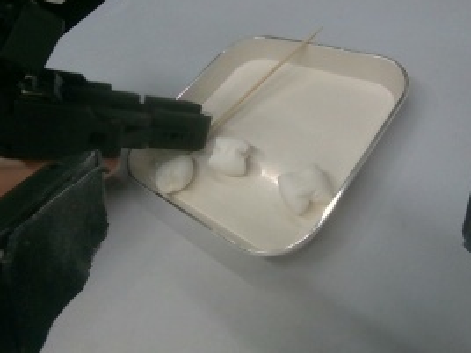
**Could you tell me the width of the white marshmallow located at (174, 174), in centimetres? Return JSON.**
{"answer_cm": 2.6}

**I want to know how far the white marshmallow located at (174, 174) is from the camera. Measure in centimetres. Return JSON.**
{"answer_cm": 25.2}

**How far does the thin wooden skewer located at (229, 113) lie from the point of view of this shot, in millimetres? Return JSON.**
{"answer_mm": 283}

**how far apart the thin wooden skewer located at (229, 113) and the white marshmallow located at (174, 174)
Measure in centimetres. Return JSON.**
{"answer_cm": 6.3}

